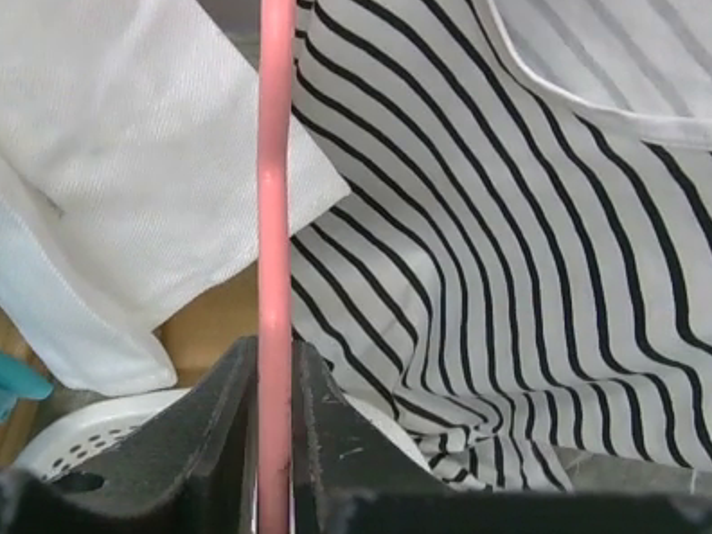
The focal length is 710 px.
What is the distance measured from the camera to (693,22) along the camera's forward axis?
219mm

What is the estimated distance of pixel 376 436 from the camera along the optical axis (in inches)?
3.65

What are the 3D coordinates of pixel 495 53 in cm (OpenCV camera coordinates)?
(5.3, -8.2, 27.5)

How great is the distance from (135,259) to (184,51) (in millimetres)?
59

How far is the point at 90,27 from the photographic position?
0.155 meters

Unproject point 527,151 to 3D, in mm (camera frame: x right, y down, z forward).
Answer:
(70, -47, 296)

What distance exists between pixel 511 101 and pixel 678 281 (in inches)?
3.76

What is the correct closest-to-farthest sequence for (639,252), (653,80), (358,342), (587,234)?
(653,80), (639,252), (587,234), (358,342)

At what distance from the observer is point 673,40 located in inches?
8.88

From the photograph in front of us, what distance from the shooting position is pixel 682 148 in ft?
0.759

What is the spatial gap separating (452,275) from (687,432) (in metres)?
0.141

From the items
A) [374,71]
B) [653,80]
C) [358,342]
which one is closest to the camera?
[653,80]

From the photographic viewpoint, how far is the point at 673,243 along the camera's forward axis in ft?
0.813

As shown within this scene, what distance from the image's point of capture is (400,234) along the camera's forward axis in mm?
391

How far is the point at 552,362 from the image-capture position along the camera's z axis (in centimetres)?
30.4

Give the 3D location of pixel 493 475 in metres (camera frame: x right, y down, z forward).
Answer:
(0.089, 0.136, 0.464)

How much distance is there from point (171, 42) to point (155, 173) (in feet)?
0.110

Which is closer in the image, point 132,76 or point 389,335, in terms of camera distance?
point 132,76

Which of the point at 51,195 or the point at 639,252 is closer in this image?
the point at 51,195

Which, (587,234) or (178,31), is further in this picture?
(587,234)

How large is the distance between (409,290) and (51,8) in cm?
27.7

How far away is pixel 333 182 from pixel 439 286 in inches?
7.42

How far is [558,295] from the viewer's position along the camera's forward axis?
0.303 meters
